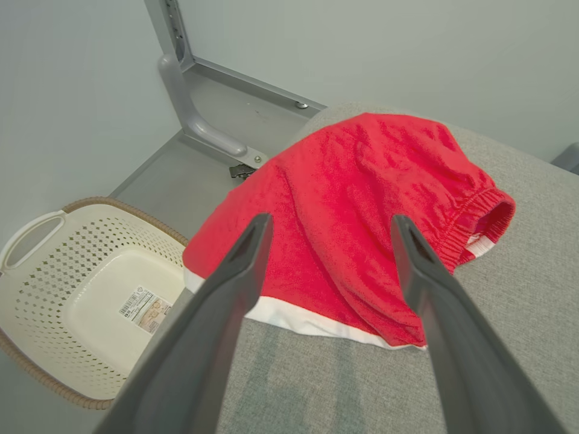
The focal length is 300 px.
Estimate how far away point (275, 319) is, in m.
0.224
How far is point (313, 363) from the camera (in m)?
0.211
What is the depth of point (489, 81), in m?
0.565
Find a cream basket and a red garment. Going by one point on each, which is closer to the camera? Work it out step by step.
Cream basket: pixel (16, 284), depth ≈ 43.4 cm
Red garment: pixel (359, 229), depth ≈ 23.4 cm
Comparison: 23.4 < 43.4
Answer: red garment
